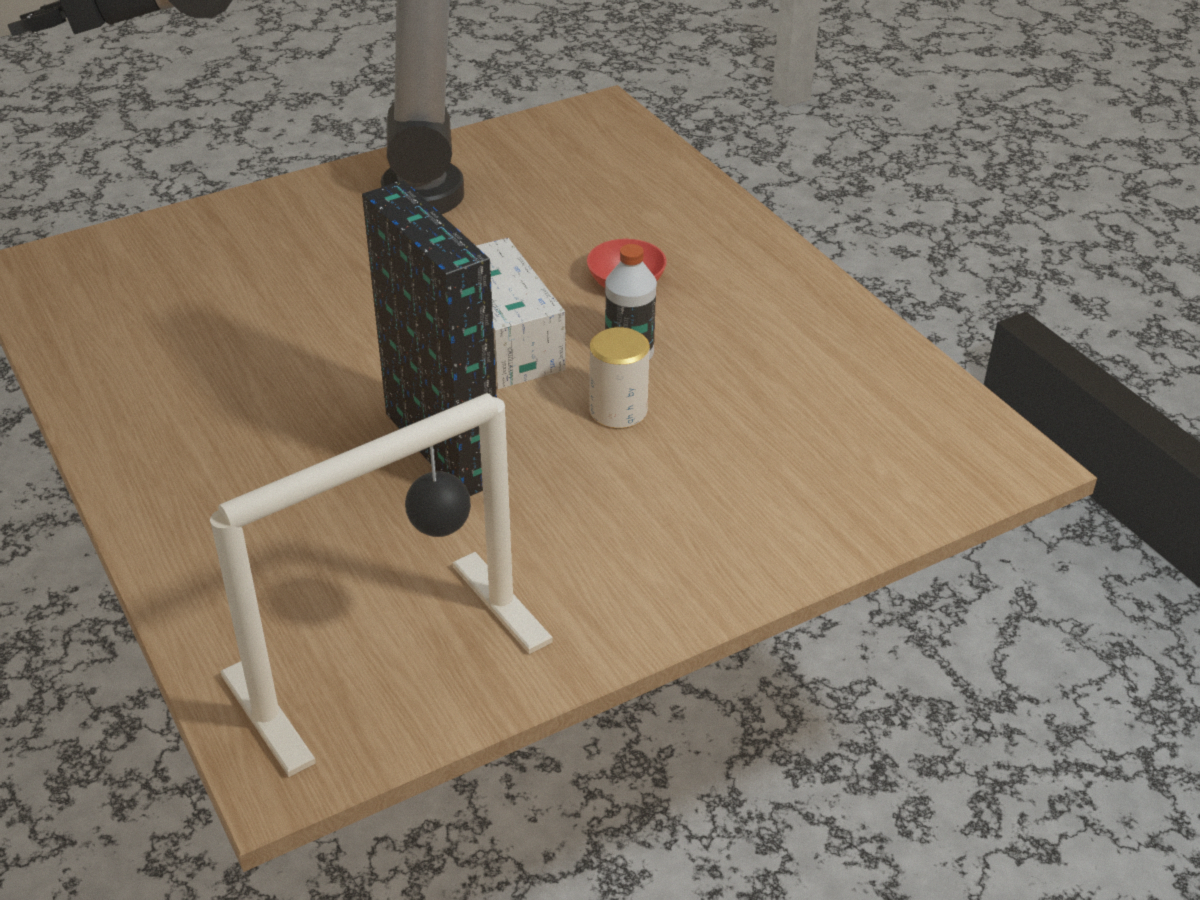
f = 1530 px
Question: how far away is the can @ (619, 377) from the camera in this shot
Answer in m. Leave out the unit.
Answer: 1.88

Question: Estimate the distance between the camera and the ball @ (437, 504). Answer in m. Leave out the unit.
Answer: 1.52

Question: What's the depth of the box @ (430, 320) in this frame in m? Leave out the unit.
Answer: 1.71

